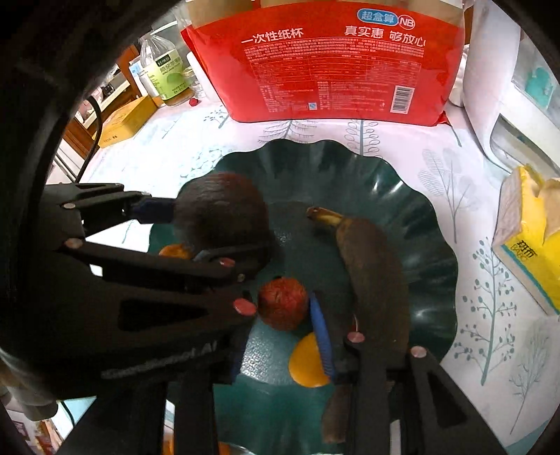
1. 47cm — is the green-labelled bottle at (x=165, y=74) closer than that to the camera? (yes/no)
yes
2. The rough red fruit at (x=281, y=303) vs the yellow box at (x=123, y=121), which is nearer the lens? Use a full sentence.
Depth-wise, of the rough red fruit at (x=281, y=303) and the yellow box at (x=123, y=121), the nearer is the rough red fruit.
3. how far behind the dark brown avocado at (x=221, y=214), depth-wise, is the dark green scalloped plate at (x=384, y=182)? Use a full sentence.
The depth offset of the dark green scalloped plate at (x=384, y=182) relative to the dark brown avocado at (x=221, y=214) is 3.4cm.
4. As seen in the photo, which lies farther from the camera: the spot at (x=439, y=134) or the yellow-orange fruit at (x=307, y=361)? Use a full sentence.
Given the spot at (x=439, y=134) and the yellow-orange fruit at (x=307, y=361), the farther one from the lens is the spot at (x=439, y=134).
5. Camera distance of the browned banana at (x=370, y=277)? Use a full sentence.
The browned banana at (x=370, y=277) is at a depth of 11.1cm.
